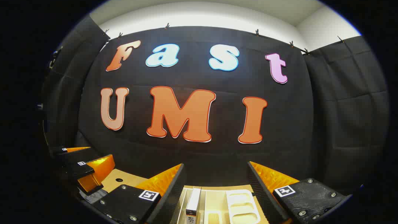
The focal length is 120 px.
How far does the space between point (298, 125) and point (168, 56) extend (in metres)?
1.055

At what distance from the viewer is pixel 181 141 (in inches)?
24.90

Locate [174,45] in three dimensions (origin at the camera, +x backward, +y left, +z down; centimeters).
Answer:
(-71.8, 18.7, -53.3)

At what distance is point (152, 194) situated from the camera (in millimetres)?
64

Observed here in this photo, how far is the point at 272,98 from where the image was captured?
2.091 feet

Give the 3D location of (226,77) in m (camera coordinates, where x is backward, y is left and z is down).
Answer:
(-0.650, -0.156, -0.226)

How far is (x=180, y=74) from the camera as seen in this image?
66.0 centimetres

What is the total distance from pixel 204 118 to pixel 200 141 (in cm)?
14.4

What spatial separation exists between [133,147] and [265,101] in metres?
0.879

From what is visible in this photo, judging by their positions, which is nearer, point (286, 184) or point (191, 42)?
point (286, 184)

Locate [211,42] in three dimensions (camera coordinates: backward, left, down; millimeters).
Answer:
(-712, -76, -567)

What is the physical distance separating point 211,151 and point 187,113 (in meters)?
0.270

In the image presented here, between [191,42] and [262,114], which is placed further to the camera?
[191,42]

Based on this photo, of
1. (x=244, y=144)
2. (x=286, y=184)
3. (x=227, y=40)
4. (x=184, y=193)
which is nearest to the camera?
(x=286, y=184)

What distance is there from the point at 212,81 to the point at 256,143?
1.606 ft

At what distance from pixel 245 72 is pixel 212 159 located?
62.7 cm

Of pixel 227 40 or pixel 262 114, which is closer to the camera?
pixel 262 114

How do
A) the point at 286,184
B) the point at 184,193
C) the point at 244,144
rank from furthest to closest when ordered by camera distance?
the point at 244,144 > the point at 184,193 > the point at 286,184

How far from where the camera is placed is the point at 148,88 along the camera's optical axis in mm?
648

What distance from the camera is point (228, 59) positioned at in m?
0.674

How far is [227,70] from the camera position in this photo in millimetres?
659

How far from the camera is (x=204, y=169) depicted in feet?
2.085

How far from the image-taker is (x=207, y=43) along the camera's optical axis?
0.709m
